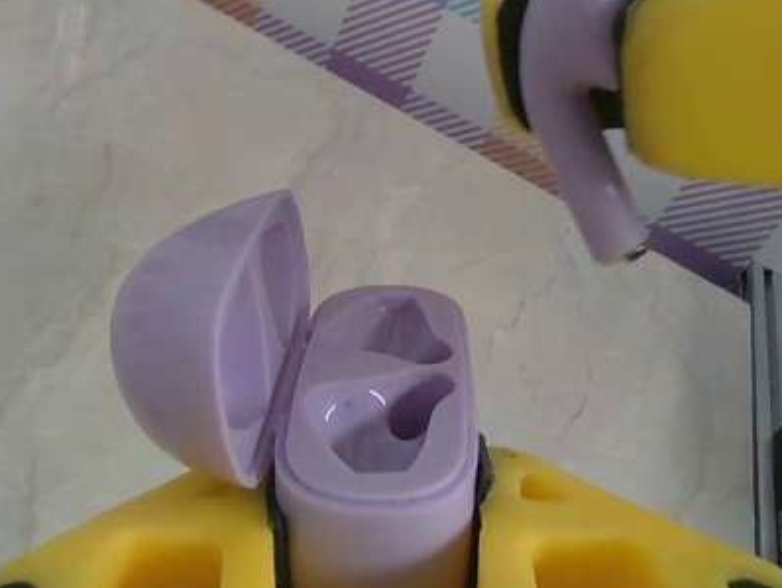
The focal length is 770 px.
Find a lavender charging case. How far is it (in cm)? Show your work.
Position in the image: (348, 394)
Endpoints: (187, 227), (467, 572)
Apparent span = sqrt((467 - 187)^2 + (572 - 227)^2) = 444 px
Physical span ≈ 4.3 cm
Depth = focal length * physical span / apparent span = 770 * 4.3 / 444 = 7.5 cm
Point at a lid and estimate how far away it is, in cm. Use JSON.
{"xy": [213, 305], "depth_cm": 6.8}
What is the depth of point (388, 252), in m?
0.522
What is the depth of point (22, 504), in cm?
31.0
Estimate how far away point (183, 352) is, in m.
0.067
